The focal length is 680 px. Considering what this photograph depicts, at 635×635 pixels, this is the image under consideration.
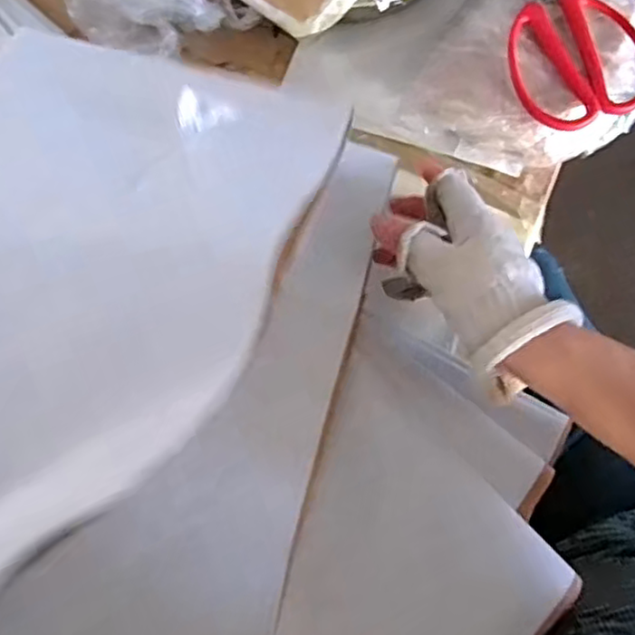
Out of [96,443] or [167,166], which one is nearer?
[96,443]

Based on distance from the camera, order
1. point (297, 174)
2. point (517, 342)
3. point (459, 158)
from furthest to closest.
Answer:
point (459, 158) > point (297, 174) > point (517, 342)

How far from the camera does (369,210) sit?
16.87 inches

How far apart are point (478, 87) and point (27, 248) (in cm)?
28.5

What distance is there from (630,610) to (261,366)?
26.5cm

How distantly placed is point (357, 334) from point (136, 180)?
0.159 m

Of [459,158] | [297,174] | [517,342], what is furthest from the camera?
[459,158]

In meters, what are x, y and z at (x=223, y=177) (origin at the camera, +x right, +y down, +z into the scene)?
(-0.052, -0.081, 0.395)

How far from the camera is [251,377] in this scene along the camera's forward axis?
16.61 inches

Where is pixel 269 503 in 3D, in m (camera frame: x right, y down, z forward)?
(-0.024, 0.105, 0.421)

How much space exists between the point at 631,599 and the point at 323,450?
211 millimetres

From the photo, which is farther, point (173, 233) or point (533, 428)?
point (533, 428)

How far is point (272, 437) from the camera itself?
42.4 cm

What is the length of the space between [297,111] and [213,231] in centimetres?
9.0

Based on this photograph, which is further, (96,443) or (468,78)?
(468,78)

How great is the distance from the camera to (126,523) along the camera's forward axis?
0.398 meters

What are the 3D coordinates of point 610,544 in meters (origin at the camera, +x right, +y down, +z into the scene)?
(0.202, 0.155, 0.463)

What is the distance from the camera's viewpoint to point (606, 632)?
39.2 cm

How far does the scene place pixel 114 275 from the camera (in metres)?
0.383

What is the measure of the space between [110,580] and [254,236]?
0.628 feet

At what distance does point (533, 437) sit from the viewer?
428mm

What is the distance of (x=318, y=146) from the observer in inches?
15.69

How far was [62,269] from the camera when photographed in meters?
0.382
